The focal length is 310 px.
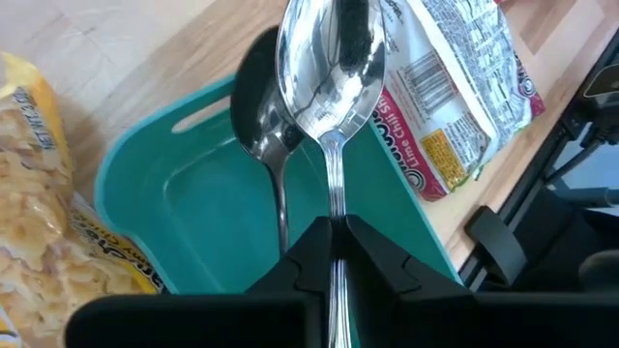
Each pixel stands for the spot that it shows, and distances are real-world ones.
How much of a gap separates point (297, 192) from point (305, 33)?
9.7 cm

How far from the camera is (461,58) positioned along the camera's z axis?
17.4 cm

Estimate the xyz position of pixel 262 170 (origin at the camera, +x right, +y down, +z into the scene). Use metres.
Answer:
(-0.027, -0.004, 0.175)

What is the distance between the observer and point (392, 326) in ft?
0.199

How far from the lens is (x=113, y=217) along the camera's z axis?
0.101 m

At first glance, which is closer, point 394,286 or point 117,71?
point 394,286

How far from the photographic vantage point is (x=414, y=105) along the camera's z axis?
18.1 centimetres

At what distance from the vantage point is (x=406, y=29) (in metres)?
0.171

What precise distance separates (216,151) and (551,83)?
286mm

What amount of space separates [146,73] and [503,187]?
25.5 cm

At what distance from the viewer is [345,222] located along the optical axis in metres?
0.099

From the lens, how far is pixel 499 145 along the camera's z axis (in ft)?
0.624

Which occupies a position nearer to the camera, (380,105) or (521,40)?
(380,105)

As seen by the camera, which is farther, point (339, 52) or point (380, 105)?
point (380, 105)

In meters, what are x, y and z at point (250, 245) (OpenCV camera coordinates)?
(-0.033, 0.037, 0.171)

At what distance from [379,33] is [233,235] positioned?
0.121m

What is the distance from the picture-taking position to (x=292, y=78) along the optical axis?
104mm

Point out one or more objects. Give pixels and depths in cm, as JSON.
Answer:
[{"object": "yellow snack bag", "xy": [40, 174], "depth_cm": 10.2}, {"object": "teal tray", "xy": [193, 213], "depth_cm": 16.2}, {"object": "silver spoon", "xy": [332, 67], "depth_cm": 10.5}]
